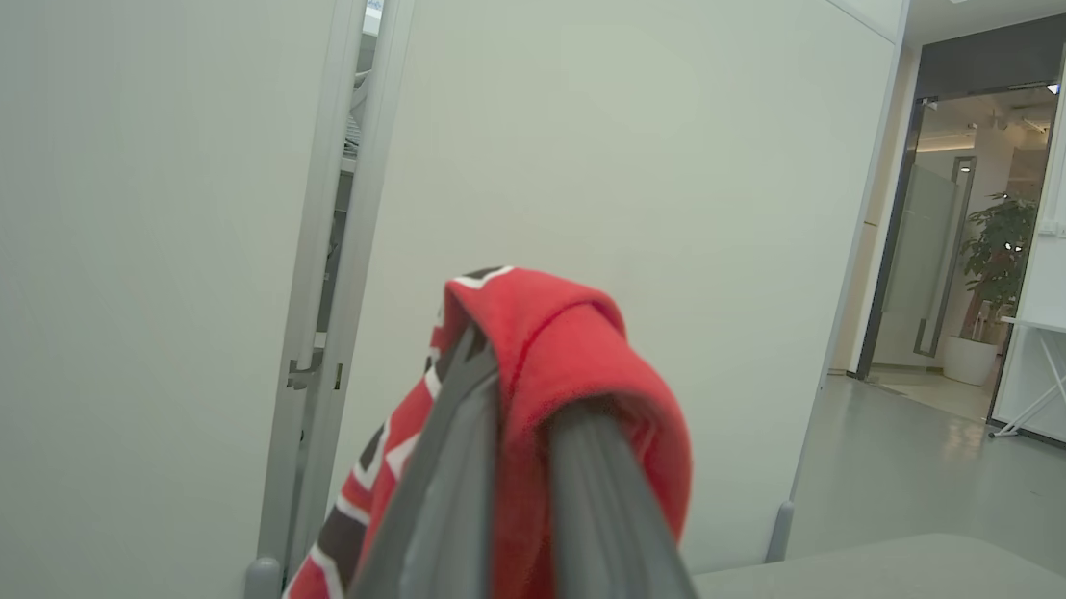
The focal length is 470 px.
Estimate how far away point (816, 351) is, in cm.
96.3
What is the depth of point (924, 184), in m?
3.454
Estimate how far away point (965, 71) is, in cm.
375.3
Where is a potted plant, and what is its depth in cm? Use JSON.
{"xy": [998, 262], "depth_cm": 356.7}
